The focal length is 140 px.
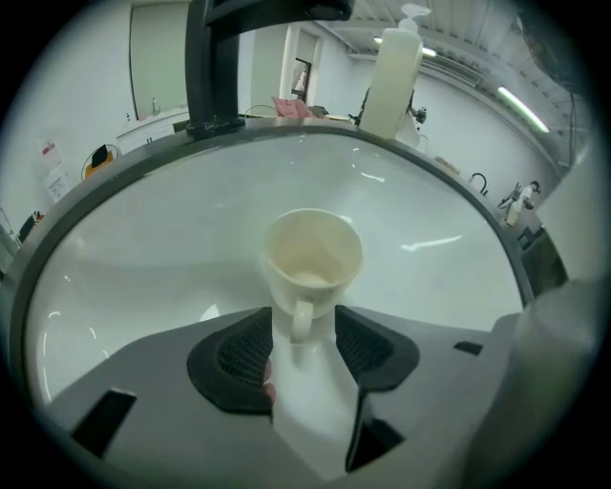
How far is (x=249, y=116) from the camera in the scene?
145.9 centimetres

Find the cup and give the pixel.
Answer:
[312,253]

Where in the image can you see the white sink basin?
[430, 240]

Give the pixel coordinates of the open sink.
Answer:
(144, 240)
